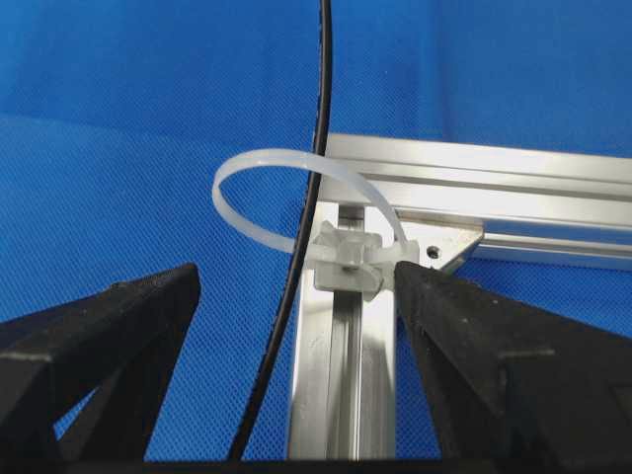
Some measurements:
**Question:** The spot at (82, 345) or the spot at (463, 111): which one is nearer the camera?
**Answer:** the spot at (82, 345)

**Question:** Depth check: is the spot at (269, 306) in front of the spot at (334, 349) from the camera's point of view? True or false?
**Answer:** false

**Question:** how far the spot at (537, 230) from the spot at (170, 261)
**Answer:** around 12.5cm

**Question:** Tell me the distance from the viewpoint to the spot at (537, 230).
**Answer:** around 21.1cm

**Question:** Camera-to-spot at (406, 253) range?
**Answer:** around 18.5cm

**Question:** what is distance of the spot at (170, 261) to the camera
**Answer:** around 22.5cm

